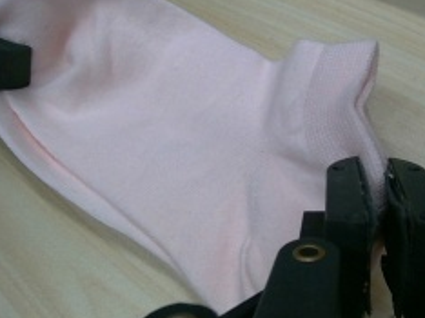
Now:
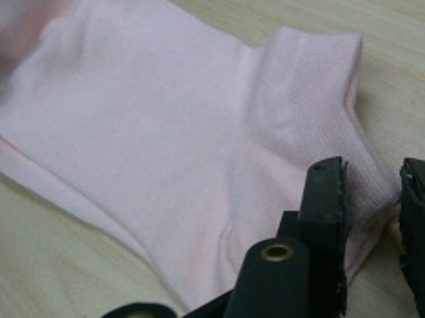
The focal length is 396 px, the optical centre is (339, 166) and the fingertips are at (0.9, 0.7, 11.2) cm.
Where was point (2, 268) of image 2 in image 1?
[32, 284]
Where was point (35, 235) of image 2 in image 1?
[64, 254]
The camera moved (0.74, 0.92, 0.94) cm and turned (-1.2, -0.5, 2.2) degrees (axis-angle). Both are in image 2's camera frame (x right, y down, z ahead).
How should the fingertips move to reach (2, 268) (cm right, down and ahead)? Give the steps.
Match in image 1: (32, 284)
Lens distortion: small
Corrected for the turn = (32, 284) rotated by (1.2, 0.5, -2.2) degrees = (44, 286)
Parallax in x = 44 − 2 = 42 px
Pixels from centre = 44 − 339 = -295 px
Depth = (focal length × move right − pixels from centre × move ahead) / parallax = (396 × 0.74 − (-295) × 0.94) / 42 = (293.04 − (-277.3)) / 42 = 570.34 / 42 = 13.6 cm
Right of the camera = (x − centre x) × depth / focal length = (2 − 339) × 13.6 / 396 = -11.6 cm
Down from the camera = (y − centre y) × depth / focal length = (268 − 166) × 13.6 / 396 = 3.5 cm
From the fingertips = (right, down, depth) − fingertips = (-11.6, 3.5, 13.6) − (0.9, 0.7, 11.2) = (-12.5, 2.8, 2.4) cm
Between the fingers? no
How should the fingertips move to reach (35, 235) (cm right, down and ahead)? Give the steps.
Match in image 1: (64, 254)
Lens distortion: small
Corrected for the turn = (64, 254) rotated by (1.2, 0.5, -2.2) degrees = (74, 255)
Parallax in x = 74 − 35 = 39 px
Pixels from centre = 74 − 339 = -265 px
Depth = (focal length × move right − pixels from centre × move ahead) / parallax = (396 × 0.74 − (-265) × 0.94) / 39 = (293.04 − (-249.1)) / 39 = 542.14 / 39 = 13.9 cm
Right of the camera = (x − centre x) × depth / focal length = (35 − 339) × 13.9 / 396 = -10.7 cm
Down from the camera = (y − centre y) × depth / focal length = (235 − 166) × 13.9 / 396 = 2.4 cm
From the fingertips = (right, down, depth) − fingertips = (-10.7, 2.4, 13.9) − (0.9, 0.7, 11.2) = (-11.6, 1.7, 2.7) cm
Between the fingers? no
